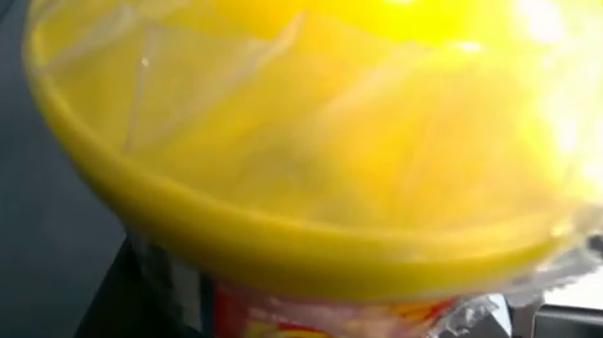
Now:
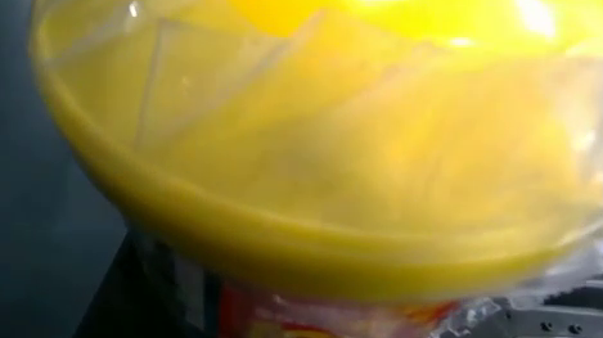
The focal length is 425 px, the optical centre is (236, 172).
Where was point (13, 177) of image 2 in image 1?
[79, 236]
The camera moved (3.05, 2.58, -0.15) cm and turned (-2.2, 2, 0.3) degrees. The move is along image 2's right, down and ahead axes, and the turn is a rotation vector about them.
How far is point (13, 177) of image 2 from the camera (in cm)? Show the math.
Match in image 1: (79, 236)
Lens distortion: small
Corrected for the turn = (79, 236) rotated by (2.2, -2, -0.3) degrees = (63, 221)
Parallax in x = 63 - 13 = 50 px
Pixels from centre = 63 - 236 = -173 px
Depth = (focal length * move right - pixels from centre * move ahead) / parallax = (425 * 3.05 - (-173) * (-0.15)) / 50 = (1296.25 - 25.95) / 50 = 1270.3 / 50 = 25.4 cm
